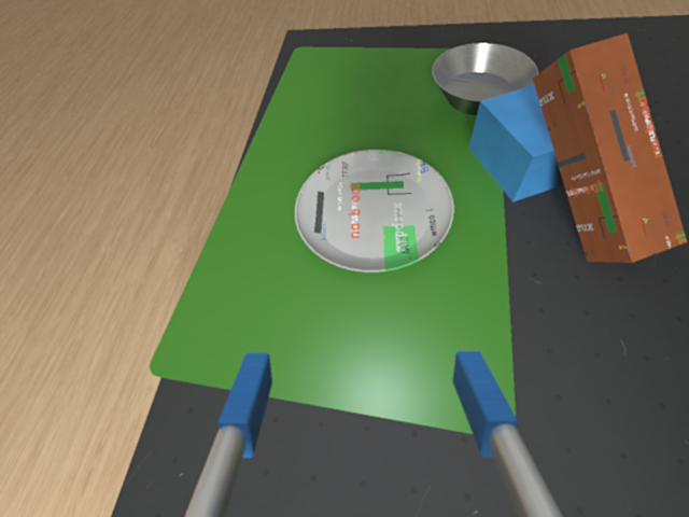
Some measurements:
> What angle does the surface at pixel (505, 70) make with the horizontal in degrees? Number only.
56
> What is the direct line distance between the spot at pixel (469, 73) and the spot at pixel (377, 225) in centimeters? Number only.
24.6
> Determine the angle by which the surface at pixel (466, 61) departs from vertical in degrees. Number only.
33
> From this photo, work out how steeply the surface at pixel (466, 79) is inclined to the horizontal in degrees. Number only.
1
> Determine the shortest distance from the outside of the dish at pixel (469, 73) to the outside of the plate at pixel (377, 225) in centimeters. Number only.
8.2
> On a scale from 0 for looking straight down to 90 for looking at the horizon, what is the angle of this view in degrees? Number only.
33
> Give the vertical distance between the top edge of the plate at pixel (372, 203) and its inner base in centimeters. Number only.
0.9
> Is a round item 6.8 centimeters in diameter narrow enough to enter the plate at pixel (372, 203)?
Yes
